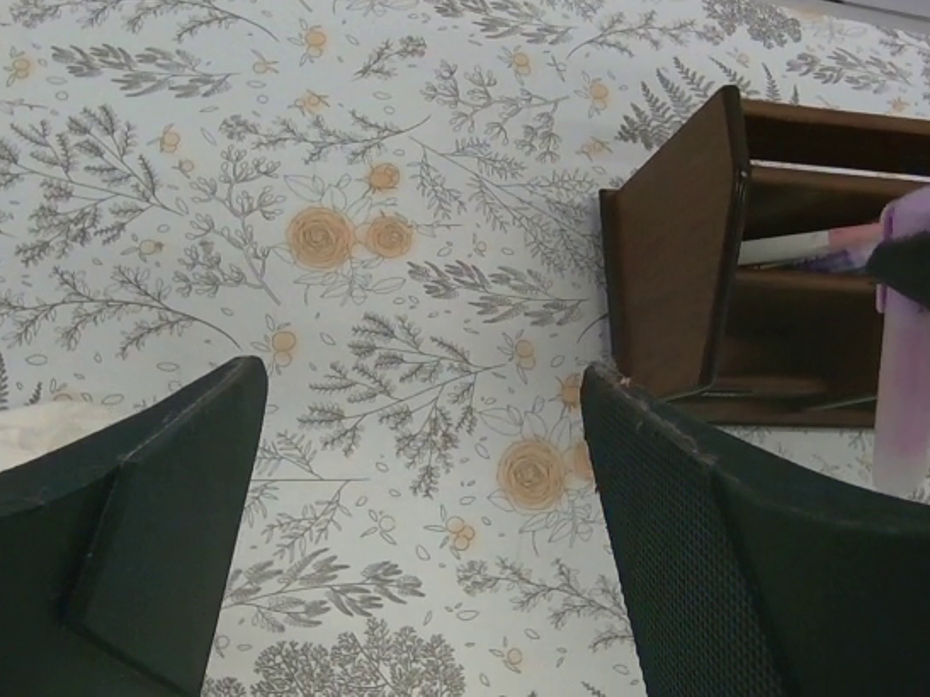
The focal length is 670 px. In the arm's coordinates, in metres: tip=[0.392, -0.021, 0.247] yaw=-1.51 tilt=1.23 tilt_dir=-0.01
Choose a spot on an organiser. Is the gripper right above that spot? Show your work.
Organiser: at (748, 347)
Spot straight below the gripper: (343, 470)
Gap right in the image: about 0.239 m
Gap up in the image: about 0.075 m
Image right, in the arm's axes = (cos(yaw), sin(yaw)) = (cos(-1.51), sin(-1.51)) = (0.061, -0.998)
Image up, in the arm's axes = (-sin(yaw), cos(yaw)) = (0.998, 0.061)
Move = gap right * image right + gap up * image up = 0.239 * (0.061, -0.998) + 0.075 * (0.998, 0.061) = (0.089, -0.234) m
Target = tip + move = (0.392, -0.021) + (0.089, -0.234) = (0.481, -0.255) m
Distance to move = sqrt(0.089^2 + (-0.234)^2) = 0.250 m
Lined up (within 0.02 m)? 0.250 >= 0.02, so no
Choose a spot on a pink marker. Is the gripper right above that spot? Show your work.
Pink marker: at (915, 335)
Spot straight below the gripper: (343, 470)
Gap right in the image: about 0.186 m
Gap up in the image: about 0.033 m
Image right, in the arm's axes = (cos(yaw), sin(yaw)) = (cos(-1.51), sin(-1.51)) = (0.061, -0.998)
Image up, in the arm's axes = (-sin(yaw), cos(yaw)) = (0.998, 0.061)
Move = gap right * image right + gap up * image up = 0.186 * (0.061, -0.998) + 0.033 * (0.998, 0.061) = (0.044, -0.184) m
Target = tip + move = (0.392, -0.021) + (0.044, -0.184) = (0.436, -0.205) m
Distance to move = sqrt(0.044^2 + (-0.184)^2) = 0.189 m
Lined up (within 0.02 m)? 0.189 >= 0.02, so no
